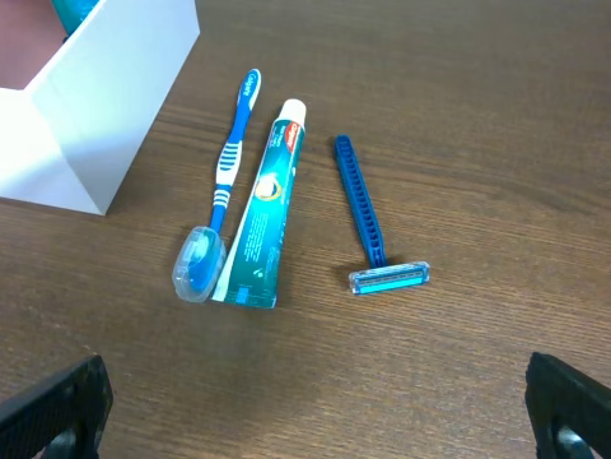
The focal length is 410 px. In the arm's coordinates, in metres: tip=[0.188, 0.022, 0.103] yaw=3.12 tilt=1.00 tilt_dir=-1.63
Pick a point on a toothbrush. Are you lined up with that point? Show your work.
Toothbrush: pixel (200, 262)
Where the gripper would land, going straight down: (293, 436)
Error right in the picture ~ -0.052 m
Error up in the picture ~ 0.077 m
Picture right, in the arm's axes = (cos(yaw), sin(yaw)) = (cos(3.12), sin(3.12)) = (-1.000, 0.022)
Picture up, in the arm's axes = (-sin(yaw), cos(yaw)) = (-0.022, -1.000)
Move = error right * picture right + error up * picture up = -0.052 * (-1.000, 0.022) + 0.077 * (-0.022, -1.000) = (0.050, -0.078) m
Target = tip + move = (0.188, 0.022) + (0.050, -0.078) = (0.238, -0.056) m
Length of the move = sqrt(0.050**2 + (-0.078)**2) = 0.093 m
Lined up (within 0.02 m)? 0.093 >= 0.02, so no
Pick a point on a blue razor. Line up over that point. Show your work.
Blue razor: pixel (383, 278)
Where the gripper would land, going straight down: (293, 436)
Error right in the picture ~ 0.044 m
Error up in the picture ~ 0.074 m
Picture right, in the arm's axes = (cos(yaw), sin(yaw)) = (cos(3.12), sin(3.12)) = (-1.000, 0.022)
Picture up, in the arm's axes = (-sin(yaw), cos(yaw)) = (-0.022, -1.000)
Move = error right * picture right + error up * picture up = 0.044 * (-1.000, 0.022) + 0.074 * (-0.022, -1.000) = (-0.046, -0.073) m
Target = tip + move = (0.188, 0.022) + (-0.046, -0.073) = (0.142, -0.051) m
Length of the move = sqrt((-0.046)**2 + (-0.073)**2) = 0.086 m
Already lined up (within 0.02 m)? 0.086 >= 0.02, so no
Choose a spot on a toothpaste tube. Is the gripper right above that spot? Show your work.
Toothpaste tube: pixel (248, 281)
Where the gripper would land, going straight down: (293, 436)
Error right in the picture ~ -0.027 m
Error up in the picture ~ 0.072 m
Picture right, in the arm's axes = (cos(yaw), sin(yaw)) = (cos(3.12), sin(3.12)) = (-1.000, 0.022)
Picture up, in the arm's axes = (-sin(yaw), cos(yaw)) = (-0.022, -1.000)
Move = error right * picture right + error up * picture up = -0.027 * (-1.000, 0.022) + 0.072 * (-0.022, -1.000) = (0.025, -0.073) m
Target = tip + move = (0.188, 0.022) + (0.025, -0.073) = (0.213, -0.051) m
Length of the move = sqrt(0.025**2 + (-0.073)**2) = 0.077 m
Lined up (within 0.02 m)? 0.077 >= 0.02, so no
